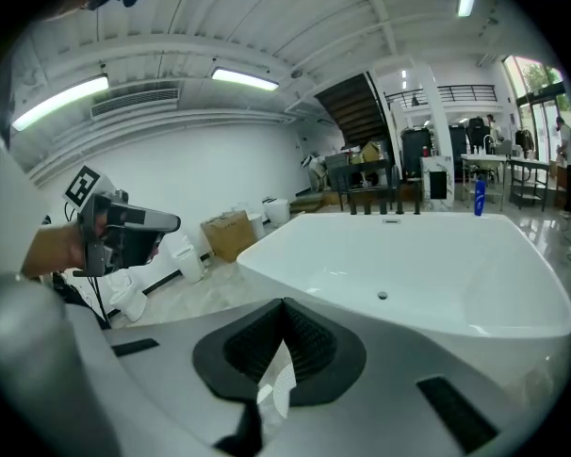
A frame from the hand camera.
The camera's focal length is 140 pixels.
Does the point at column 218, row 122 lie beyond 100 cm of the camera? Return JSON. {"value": true}
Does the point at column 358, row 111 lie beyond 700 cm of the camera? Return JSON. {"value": false}
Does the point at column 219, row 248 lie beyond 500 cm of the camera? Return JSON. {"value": false}
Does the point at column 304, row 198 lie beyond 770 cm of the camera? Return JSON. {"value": false}
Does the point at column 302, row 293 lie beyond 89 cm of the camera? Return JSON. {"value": false}
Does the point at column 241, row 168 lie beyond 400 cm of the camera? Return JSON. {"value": false}
